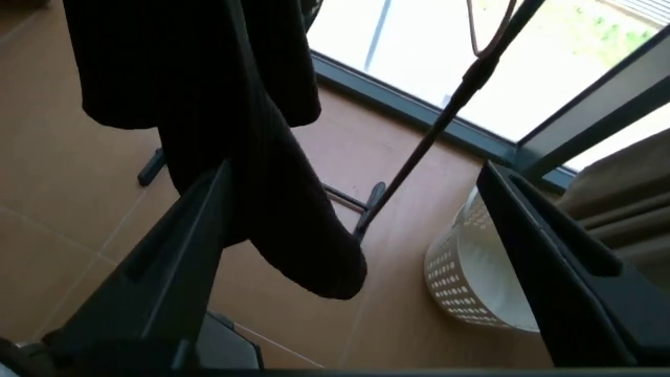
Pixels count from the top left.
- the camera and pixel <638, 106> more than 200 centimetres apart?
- No
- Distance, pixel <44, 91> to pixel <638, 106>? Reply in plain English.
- The real-world distance between pixel <44, 91> and pixel <638, 106> is approximately 176.9 centimetres.
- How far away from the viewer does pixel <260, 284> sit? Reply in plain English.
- The distance from the camera to pixel <260, 284> is 106.5 centimetres.
